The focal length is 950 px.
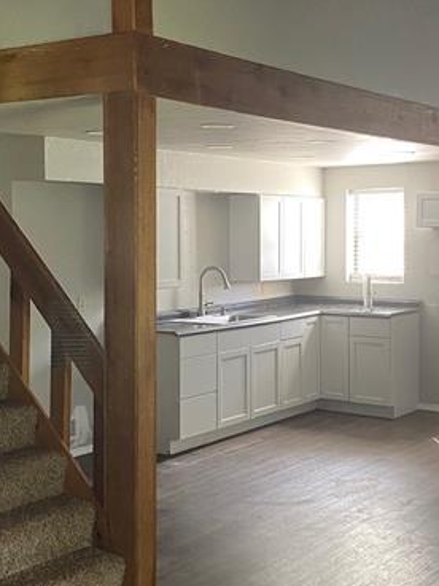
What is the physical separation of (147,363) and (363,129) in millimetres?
2468

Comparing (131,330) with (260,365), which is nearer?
(131,330)

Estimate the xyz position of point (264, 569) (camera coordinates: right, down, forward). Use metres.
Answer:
(0.22, 1.36, 4.71)

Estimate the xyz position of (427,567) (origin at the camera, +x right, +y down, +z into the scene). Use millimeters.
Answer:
(1026, 1357, 4731)

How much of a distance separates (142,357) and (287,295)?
5250 mm

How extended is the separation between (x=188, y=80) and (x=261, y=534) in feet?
8.24

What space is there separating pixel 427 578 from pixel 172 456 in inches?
104

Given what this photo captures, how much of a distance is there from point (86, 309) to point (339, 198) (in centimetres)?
334

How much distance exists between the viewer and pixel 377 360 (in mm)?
8227

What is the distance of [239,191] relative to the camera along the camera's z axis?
7962 millimetres

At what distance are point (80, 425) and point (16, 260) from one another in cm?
221

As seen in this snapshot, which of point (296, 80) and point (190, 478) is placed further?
point (190, 478)

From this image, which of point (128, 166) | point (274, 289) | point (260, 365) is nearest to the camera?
point (128, 166)

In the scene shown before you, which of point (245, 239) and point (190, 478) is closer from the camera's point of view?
point (190, 478)

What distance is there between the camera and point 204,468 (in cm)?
656

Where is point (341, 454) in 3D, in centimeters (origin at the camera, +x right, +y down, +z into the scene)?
(89, 118, 700)

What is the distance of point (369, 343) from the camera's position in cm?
824

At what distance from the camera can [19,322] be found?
4.83 metres

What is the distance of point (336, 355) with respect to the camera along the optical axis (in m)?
8.45

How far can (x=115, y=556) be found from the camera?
421cm

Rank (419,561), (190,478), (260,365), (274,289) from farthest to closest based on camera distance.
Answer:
(274,289) > (260,365) > (190,478) > (419,561)

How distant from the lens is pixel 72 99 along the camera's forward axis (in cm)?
423

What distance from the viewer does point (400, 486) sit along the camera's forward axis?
6178 mm
